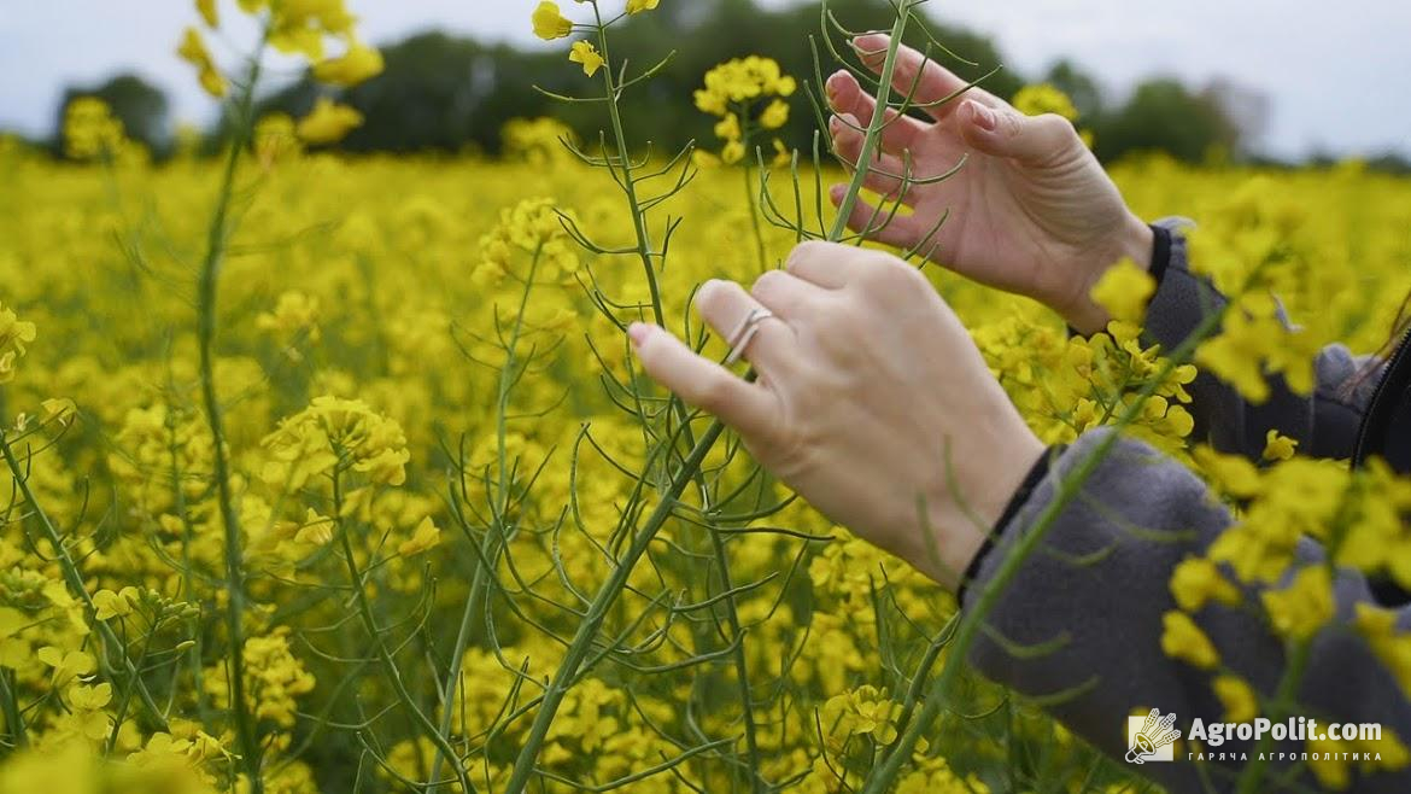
more distant: pixel x=913, y=155 or pixel x=1018, y=576 ... Pixel x=913, y=155
estimated depth of the dark cuff at x=1006, y=519 ... 64.8 centimeters
direct distance pixel x=768, y=441–the dark cuff at x=1006, y=519 ... 8.2 centimeters
Euclidean distance pixel x=913, y=155 to pixel x=1157, y=590 ... 37.1 centimeters
viewer distance to pixel x=768, y=441 ... 63.6 centimeters
distance camera to pixel x=1157, y=590 ... 64.9 centimeters
